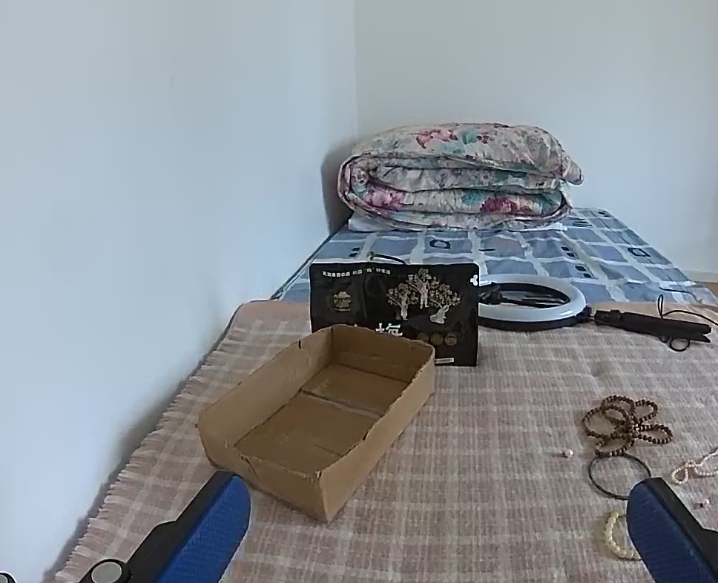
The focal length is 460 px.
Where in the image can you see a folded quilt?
(458, 176)

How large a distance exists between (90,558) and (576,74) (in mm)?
2016

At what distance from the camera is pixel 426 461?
1.485 ft

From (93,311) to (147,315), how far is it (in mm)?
112

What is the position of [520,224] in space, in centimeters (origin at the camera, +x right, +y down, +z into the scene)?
(49.5, -21.8, 136.0)

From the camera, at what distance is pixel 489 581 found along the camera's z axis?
12.05 inches

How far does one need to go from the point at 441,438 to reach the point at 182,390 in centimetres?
37.4

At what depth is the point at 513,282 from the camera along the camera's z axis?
901 mm

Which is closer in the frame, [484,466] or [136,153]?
[484,466]

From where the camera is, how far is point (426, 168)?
1.344 meters

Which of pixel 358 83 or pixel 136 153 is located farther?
pixel 358 83

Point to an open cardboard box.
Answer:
(319, 419)

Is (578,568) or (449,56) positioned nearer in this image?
(578,568)

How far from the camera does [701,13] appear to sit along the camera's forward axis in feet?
4.276

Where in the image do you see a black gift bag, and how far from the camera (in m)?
[395, 312], 0.630 m

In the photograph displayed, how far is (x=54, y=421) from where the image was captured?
394mm

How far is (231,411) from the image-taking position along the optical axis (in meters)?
0.492

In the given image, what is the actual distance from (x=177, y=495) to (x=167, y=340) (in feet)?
0.829

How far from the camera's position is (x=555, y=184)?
1.285 meters

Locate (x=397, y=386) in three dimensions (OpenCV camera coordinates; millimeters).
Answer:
(50, 123, 584)
